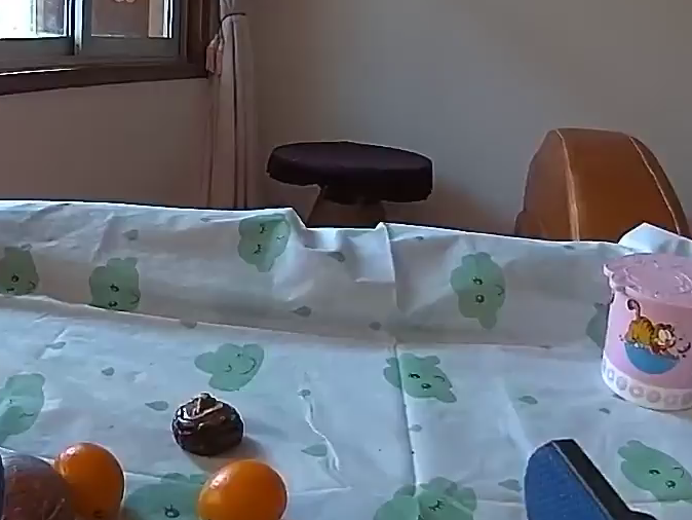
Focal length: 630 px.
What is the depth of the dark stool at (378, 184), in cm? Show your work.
True size ≈ 48.8 cm
Opposite edges: (292, 184), (432, 184)
Apparent size = 432 - 292 = 140 px
Distance from the camera = focal length × true size / apparent size = 630 × 48.8 / 140 = 219.6 cm
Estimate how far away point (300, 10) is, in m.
2.55
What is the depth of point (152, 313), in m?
0.49
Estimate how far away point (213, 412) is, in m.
0.32
